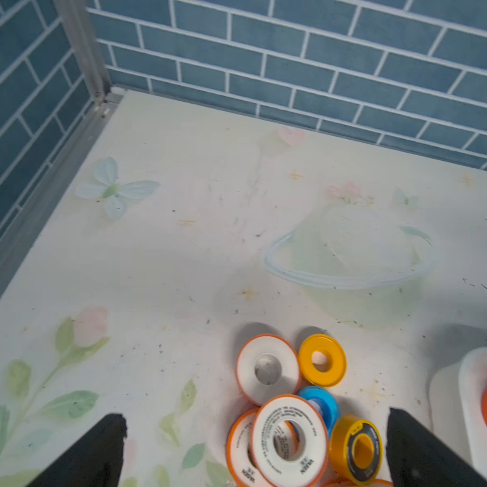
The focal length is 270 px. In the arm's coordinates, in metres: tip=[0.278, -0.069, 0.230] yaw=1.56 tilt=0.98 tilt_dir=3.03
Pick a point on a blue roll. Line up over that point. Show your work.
Blue roll: pixel (315, 394)
Spot straight below the gripper: (224, 420)
Offset right in the picture ≈ 0.098 m
Offset up in the picture ≈ 0.023 m
Picture right, in the arm's axes = (cos(yaw), sin(yaw)) = (cos(1.56), sin(1.56)) = (0.011, 1.000)
Picture up, in the arm's axes = (-sin(yaw), cos(yaw)) = (-1.000, 0.011)
Move = offset right × picture right + offset up × picture up = 0.098 × (0.011, 1.000) + 0.023 × (-1.000, 0.011) = (-0.022, 0.098) m
Target = tip + move = (0.278, -0.069) + (-0.022, 0.098) = (0.256, 0.029) m
Distance to move = √((-0.022)² + 0.098²) = 0.100 m
Lined up already (within 0.02 m)? 0.100 ≥ 0.02, so no
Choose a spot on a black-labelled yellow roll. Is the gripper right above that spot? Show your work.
Black-labelled yellow roll: pixel (356, 440)
Spot straight below the gripper: (224, 420)
Offset right in the picture ≈ 0.132 m
Offset up in the picture ≈ -0.018 m
Picture right, in the arm's axes = (cos(yaw), sin(yaw)) = (cos(1.56), sin(1.56)) = (0.011, 1.000)
Picture up, in the arm's axes = (-sin(yaw), cos(yaw)) = (-1.000, 0.011)
Move = offset right × picture right + offset up × picture up = 0.132 × (0.011, 1.000) + (-0.018) × (-1.000, 0.011) = (0.019, 0.132) m
Target = tip + move = (0.278, -0.069) + (0.019, 0.132) = (0.297, 0.063) m
Distance to move = √(0.019² + 0.132²) = 0.133 m
Lined up (within 0.02 m)? 0.133 ≥ 0.02, so no
